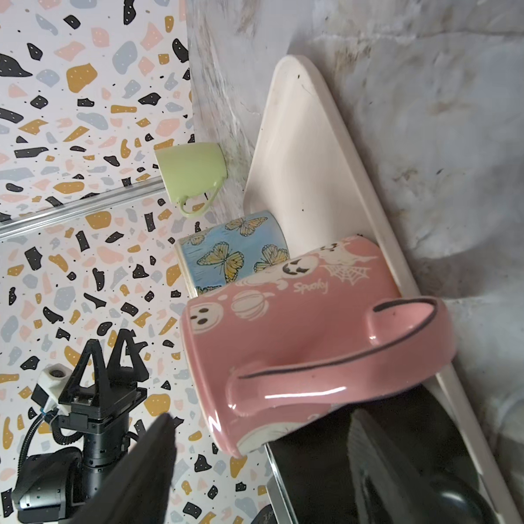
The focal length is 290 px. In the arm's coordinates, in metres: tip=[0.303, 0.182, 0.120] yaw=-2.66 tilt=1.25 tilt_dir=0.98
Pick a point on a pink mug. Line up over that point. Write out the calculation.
Pink mug: at (305, 339)
Spot straight below the gripper: (376, 373)
Offset right in the image: about -0.028 m
Offset up in the image: about -0.026 m, ignoring height (the point only appears above the landing spot because of the viewpoint)
Image right, in the arm's axes = (cos(yaw), sin(yaw)) = (cos(-2.66), sin(-2.66)) = (-0.886, -0.463)
Image up, in the arm's axes = (-sin(yaw), cos(yaw)) = (0.463, -0.886)
Move = offset right * image right + offset up * image up = -0.028 * (-0.886, -0.463) + (-0.026) * (0.463, -0.886) = (0.013, 0.036) m
Target = tip + move = (0.303, 0.182) + (0.013, 0.036) = (0.316, 0.218) m
Distance to move = sqrt(0.013^2 + 0.036^2) = 0.038 m
Lined up already (within 0.02 m)? 0.038 >= 0.02, so no
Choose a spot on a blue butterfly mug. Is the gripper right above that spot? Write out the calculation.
Blue butterfly mug: at (229, 252)
Spot straight below the gripper: (376, 373)
Offset right in the image: about -0.173 m
Offset up in the image: about -0.140 m, ignoring height (the point only appears above the landing spot because of the viewpoint)
Image right, in the arm's axes = (cos(yaw), sin(yaw)) = (cos(-2.66), sin(-2.66)) = (-0.886, -0.463)
Image up, in the arm's axes = (-sin(yaw), cos(yaw)) = (0.463, -0.886)
Move = offset right * image right + offset up * image up = -0.173 * (-0.886, -0.463) + (-0.140) * (0.463, -0.886) = (0.088, 0.204) m
Target = tip + move = (0.303, 0.182) + (0.088, 0.204) = (0.391, 0.386) m
Distance to move = sqrt(0.088^2 + 0.204^2) = 0.222 m
Lined up (within 0.02 m)? 0.222 >= 0.02, so no
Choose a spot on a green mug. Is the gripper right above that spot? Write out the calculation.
Green mug: at (191, 164)
Spot straight below the gripper: (376, 373)
Offset right in the image: about -0.386 m
Offset up in the image: about -0.185 m, ignoring height (the point only appears above the landing spot because of the viewpoint)
Image right, in the arm's axes = (cos(yaw), sin(yaw)) = (cos(-2.66), sin(-2.66)) = (-0.886, -0.463)
Image up, in the arm's axes = (-sin(yaw), cos(yaw)) = (0.463, -0.886)
Move = offset right * image right + offset up * image up = -0.386 * (-0.886, -0.463) + (-0.185) * (0.463, -0.886) = (0.256, 0.343) m
Target = tip + move = (0.303, 0.182) + (0.256, 0.343) = (0.559, 0.525) m
Distance to move = sqrt(0.256^2 + 0.343^2) = 0.428 m
Lined up (within 0.02 m)? 0.428 >= 0.02, so no
